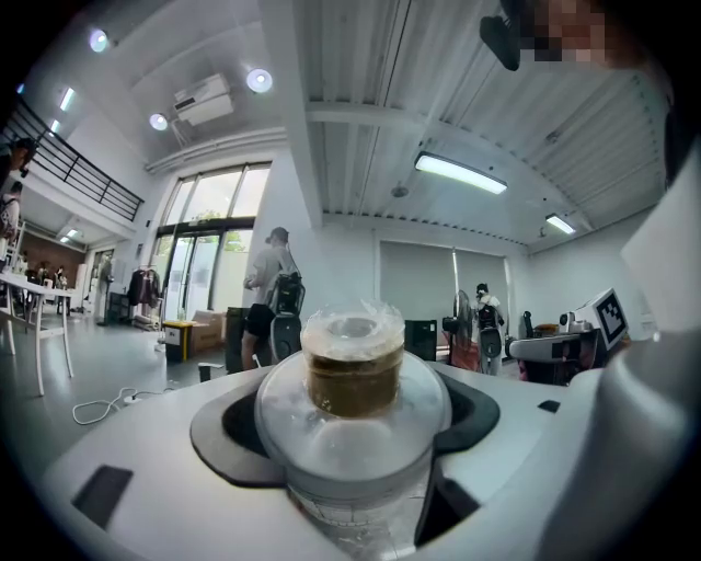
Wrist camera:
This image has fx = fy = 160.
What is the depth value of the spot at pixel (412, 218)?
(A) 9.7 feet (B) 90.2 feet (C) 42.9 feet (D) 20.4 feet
A
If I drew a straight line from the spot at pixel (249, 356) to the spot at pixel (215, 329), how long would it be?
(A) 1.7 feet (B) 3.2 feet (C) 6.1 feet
C
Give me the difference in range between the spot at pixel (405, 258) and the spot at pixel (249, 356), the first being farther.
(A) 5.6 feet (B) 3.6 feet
A
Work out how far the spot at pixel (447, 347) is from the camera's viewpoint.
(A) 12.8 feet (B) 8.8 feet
B
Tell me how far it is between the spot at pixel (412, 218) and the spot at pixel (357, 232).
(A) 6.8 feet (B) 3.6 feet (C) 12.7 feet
B
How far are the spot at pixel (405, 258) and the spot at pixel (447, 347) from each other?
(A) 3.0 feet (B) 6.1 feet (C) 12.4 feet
B
